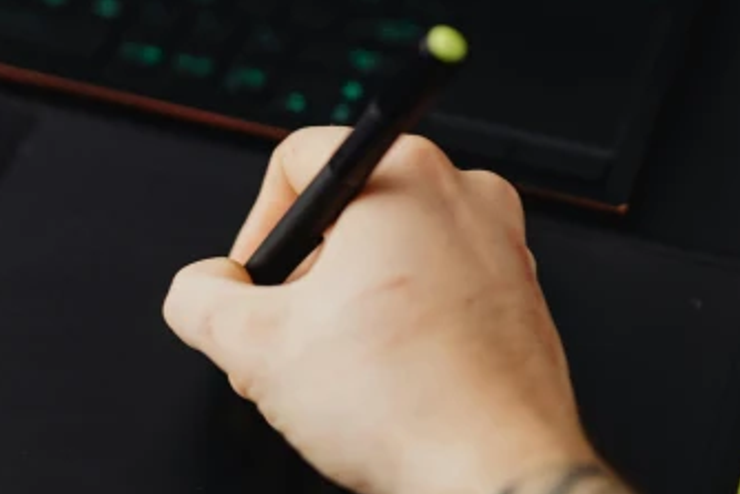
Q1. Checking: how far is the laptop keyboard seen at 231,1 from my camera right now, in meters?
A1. 1.047

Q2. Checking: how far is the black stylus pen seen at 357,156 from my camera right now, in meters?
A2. 0.894

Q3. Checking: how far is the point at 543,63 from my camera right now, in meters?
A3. 1.019

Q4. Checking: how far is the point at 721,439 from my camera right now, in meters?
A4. 0.895

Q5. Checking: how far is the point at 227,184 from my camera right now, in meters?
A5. 0.989

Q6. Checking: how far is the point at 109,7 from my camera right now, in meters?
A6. 1.045

